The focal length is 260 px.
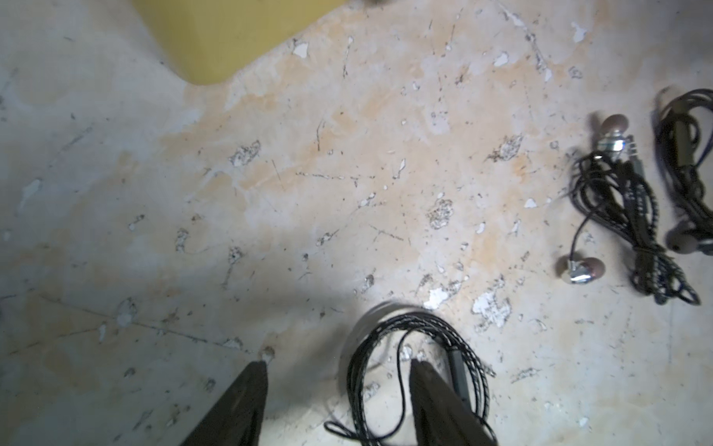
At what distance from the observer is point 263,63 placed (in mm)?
118

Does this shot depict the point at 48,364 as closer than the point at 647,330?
Yes

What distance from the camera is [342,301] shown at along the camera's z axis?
122mm

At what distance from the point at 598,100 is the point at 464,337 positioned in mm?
159

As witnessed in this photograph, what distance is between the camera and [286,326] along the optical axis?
11.5 cm

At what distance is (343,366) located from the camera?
0.121m

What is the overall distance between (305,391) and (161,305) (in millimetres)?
71

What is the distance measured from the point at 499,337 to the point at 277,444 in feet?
0.394

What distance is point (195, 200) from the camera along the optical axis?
0.108 metres

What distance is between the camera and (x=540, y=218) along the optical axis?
6.03 inches

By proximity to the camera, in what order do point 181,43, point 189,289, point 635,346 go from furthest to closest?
point 635,346 > point 189,289 > point 181,43

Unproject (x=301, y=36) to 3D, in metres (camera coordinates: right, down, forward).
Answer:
(-0.026, -0.082, 0.123)

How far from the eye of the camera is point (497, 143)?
0.486ft

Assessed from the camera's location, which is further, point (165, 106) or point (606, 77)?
point (606, 77)

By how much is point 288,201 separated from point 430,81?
94 mm

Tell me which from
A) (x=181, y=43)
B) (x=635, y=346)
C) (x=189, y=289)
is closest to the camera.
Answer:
(x=181, y=43)

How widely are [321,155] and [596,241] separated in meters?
0.169

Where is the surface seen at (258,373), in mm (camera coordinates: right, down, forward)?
(-34, 48, 87)

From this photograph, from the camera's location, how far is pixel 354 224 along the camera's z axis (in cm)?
12.5

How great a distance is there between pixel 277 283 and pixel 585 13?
0.772 ft

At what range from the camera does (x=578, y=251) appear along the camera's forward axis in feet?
0.522

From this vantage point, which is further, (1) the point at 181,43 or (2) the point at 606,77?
(2) the point at 606,77

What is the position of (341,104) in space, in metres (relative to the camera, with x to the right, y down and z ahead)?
(-0.008, -0.054, 0.126)
